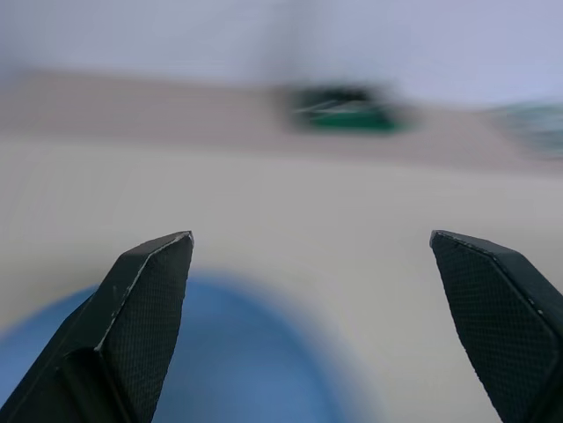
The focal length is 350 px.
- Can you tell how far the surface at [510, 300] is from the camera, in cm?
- Roughly 6.7 cm.
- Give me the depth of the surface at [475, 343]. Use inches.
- 3.1 in.
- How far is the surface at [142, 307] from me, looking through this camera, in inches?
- 2.7 in or so.
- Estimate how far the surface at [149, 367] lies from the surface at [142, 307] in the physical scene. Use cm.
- Just about 1.3 cm.
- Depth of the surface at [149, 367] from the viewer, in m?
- I'd estimate 0.070 m.
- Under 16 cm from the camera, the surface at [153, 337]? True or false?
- True
